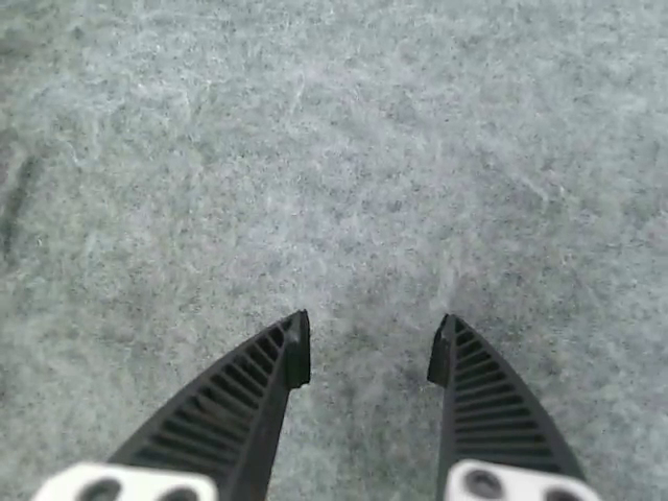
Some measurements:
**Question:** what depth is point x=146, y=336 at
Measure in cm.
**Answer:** 17 cm

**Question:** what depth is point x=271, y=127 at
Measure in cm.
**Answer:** 19 cm

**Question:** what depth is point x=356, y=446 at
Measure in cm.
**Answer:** 15 cm

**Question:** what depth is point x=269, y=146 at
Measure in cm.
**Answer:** 19 cm

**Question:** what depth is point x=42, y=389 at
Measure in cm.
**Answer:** 16 cm

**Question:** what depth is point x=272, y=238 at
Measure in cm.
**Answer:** 18 cm

